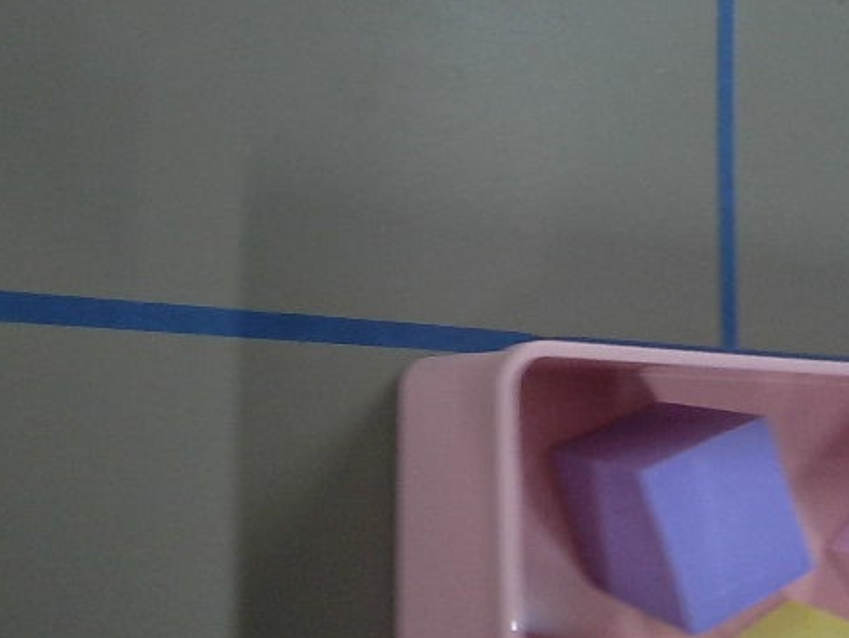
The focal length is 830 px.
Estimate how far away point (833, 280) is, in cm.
40.3
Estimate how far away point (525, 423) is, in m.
0.332
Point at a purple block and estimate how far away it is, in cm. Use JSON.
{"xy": [677, 495], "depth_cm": 29.1}
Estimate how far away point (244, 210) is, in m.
0.299
